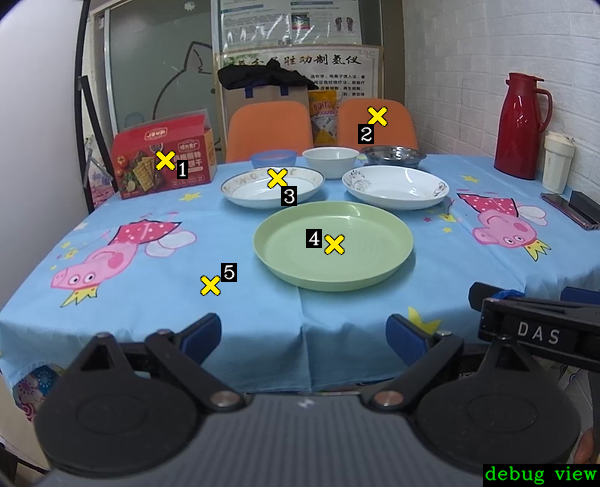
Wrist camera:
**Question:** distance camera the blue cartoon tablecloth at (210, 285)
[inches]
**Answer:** approx. 10.7 in

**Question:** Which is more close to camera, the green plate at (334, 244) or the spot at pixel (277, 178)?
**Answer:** the green plate at (334, 244)

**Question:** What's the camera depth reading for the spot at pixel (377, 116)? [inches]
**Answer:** approx. 43.2 in

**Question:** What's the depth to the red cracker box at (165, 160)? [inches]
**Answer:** approx. 20.5 in

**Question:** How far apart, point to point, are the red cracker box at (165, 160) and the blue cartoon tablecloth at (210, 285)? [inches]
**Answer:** approx. 15.6 in

